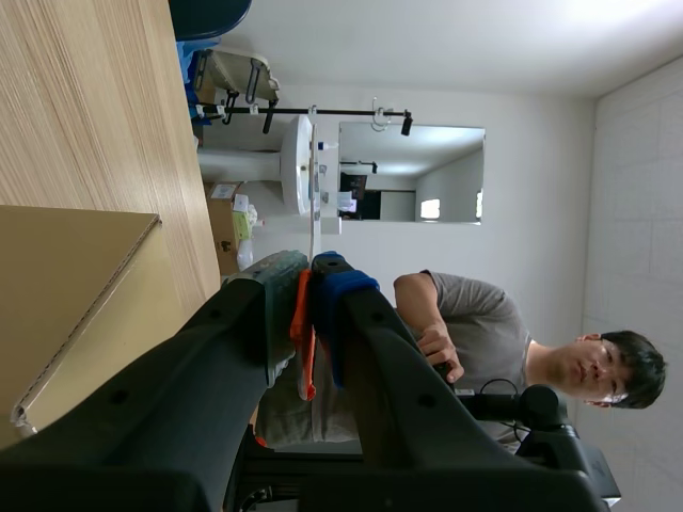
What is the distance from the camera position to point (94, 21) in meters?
0.296

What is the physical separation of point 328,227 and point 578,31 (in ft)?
4.650

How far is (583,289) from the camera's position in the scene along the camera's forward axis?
257.1 cm

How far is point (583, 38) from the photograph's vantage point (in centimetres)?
176.7

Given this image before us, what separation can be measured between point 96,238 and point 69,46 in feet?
0.622

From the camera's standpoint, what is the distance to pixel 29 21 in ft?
0.772

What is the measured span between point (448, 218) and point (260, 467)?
6.892 ft

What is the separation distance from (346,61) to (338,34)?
0.275 meters

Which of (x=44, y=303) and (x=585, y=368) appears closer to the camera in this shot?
(x=44, y=303)

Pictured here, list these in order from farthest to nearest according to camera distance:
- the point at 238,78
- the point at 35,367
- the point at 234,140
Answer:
the point at 234,140 > the point at 238,78 > the point at 35,367

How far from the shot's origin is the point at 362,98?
2.434 m

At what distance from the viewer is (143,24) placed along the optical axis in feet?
1.213

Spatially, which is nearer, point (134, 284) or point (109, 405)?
point (109, 405)

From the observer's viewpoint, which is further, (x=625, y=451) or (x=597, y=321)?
(x=597, y=321)

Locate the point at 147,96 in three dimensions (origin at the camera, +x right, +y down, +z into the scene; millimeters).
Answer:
(-186, -146, 384)

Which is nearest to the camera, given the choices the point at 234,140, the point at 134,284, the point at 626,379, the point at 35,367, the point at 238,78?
the point at 35,367

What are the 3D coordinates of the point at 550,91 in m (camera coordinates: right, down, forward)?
(1.155, -0.929, 2.360)

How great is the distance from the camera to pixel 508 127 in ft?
8.079

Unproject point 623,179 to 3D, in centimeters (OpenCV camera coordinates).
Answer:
(149.0, -39.9, 222.7)

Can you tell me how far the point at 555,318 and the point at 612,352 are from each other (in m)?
1.827

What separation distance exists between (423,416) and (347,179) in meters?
2.632

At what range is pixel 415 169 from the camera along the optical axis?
265.3cm

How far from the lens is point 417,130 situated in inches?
97.84
